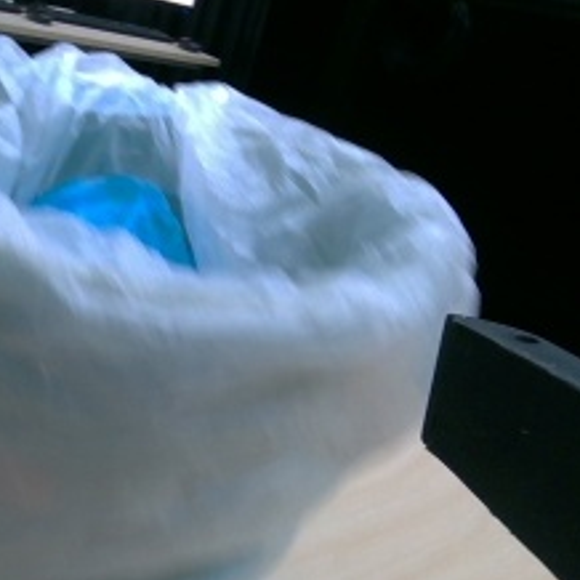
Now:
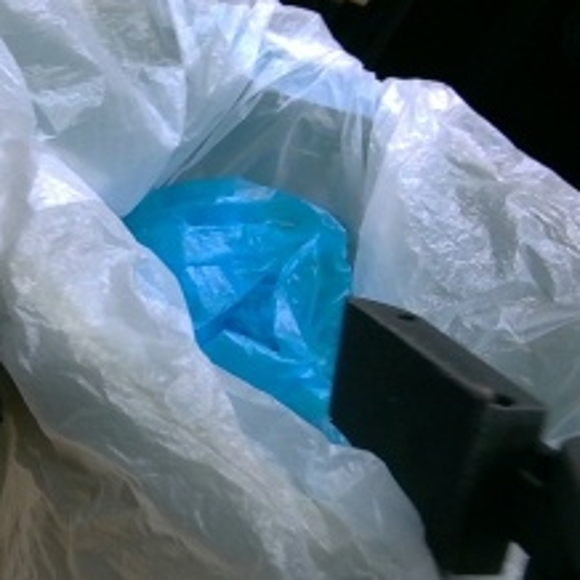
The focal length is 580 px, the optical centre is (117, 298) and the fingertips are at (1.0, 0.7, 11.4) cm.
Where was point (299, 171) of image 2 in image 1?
[131, 166]
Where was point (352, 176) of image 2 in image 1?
[168, 160]
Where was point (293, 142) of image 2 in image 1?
[119, 146]
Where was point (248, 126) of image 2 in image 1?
[83, 141]
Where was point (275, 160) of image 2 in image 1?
[110, 162]
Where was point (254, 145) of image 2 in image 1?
[92, 154]
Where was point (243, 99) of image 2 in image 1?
[72, 123]
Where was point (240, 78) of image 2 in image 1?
[64, 107]
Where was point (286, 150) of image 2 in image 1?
[115, 153]
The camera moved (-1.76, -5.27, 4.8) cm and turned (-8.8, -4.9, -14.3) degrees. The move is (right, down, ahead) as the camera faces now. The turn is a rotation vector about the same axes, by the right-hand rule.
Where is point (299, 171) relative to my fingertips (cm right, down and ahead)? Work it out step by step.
In image 1: (131, 166)
Lens distortion: small
Corrected for the turn = (131, 166) rotated by (8.8, 4.9, 14.3) degrees = (228, 82)
Shift in y = 82 - 171 = -89 px
Pixels from centre = 82 - 298 = -216 px
Depth = (focal length * move down - pixels from centre * move ahead) / shift = (580 * (-5.27) - (-216) * 4.8) / (-89) = (-3056.6 - (-1036.8)) / (-89) = -2019.8 / (-89) = 22.7 cm
Right of the camera = (x - centre x) * depth / focal length = (299 - 117) * 22.7 / 580 = 7.1 cm
Down from the camera = (y - centre y) * depth / focal length = (171 - 298) * 22.7 / 580 = -5.0 cm
Offset = (right, down, depth) - fingertips = (7.1, -5.0, 22.7) - (1.0, 0.7, 11.4) = (6.1, -5.7, 11.3) cm
Between the fingers? no
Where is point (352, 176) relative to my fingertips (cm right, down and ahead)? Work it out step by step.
In image 1: (168, 160)
Lens distortion: small
Corrected for the turn = (168, 160) rotated by (8.8, 4.9, 14.3) degrees = (268, 84)
Shift in y = 84 - 176 = -92 px
Pixels from centre = 84 - 298 = -214 px
Depth = (focal length * move down - pixels from centre * move ahead) / shift = (580 * (-5.27) - (-214) * 4.8) / (-92) = (-3056.6 - (-1027.2)) / (-92) = -2029.4 / (-92) = 22.1 cm
Right of the camera = (x - centre x) * depth / focal length = (352 - 117) * 22.1 / 580 = 9.0 cm
Down from the camera = (y - centre y) * depth / focal length = (176 - 298) * 22.1 / 580 = -4.6 cm
Offset = (right, down, depth) - fingertips = (9.0, -4.6, 22.1) - (1.0, 0.7, 11.4) = (8.0, -5.3, 10.7) cm
Between the fingers? no
